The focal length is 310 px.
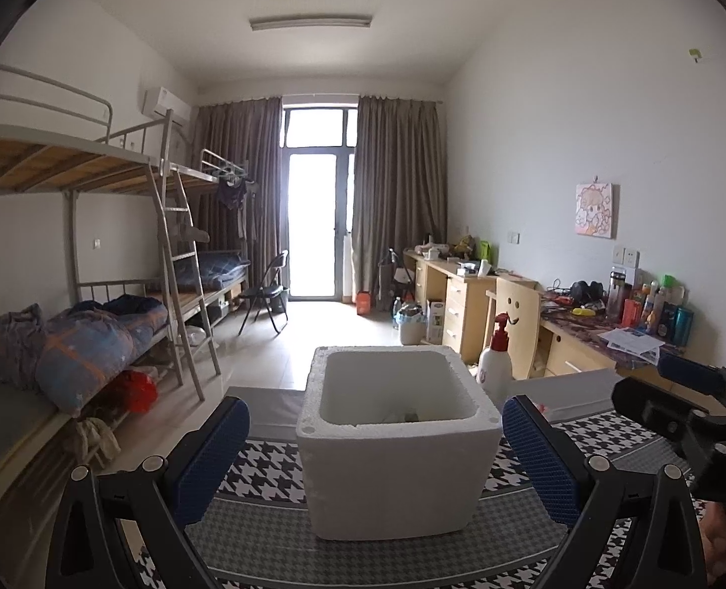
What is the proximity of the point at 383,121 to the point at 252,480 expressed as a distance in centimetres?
401.3

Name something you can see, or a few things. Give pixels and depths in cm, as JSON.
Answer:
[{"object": "houndstooth tablecloth", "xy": [253, 480], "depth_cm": 32.9}, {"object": "white foam box", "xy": [398, 440], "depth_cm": 21.3}]

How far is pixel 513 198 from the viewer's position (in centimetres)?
218.2

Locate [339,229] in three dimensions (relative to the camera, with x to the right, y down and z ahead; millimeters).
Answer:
(-311, -835, 3913)

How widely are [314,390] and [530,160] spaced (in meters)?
2.330

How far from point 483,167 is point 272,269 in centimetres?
241.1

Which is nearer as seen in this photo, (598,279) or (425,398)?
(425,398)

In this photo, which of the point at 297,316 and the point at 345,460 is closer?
the point at 345,460

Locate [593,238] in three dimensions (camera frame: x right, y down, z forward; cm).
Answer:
(126.6, -32.7, 133.4)

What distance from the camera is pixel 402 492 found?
0.750 feet

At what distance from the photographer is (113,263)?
211.7cm

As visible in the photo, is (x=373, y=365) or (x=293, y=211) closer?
(x=373, y=365)

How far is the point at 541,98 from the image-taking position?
1.586 metres

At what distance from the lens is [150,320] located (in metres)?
1.458

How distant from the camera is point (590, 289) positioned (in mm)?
1187

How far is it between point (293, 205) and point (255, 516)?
152.36 inches

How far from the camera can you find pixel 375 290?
12.220 ft

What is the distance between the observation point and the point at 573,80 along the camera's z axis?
1.209 m
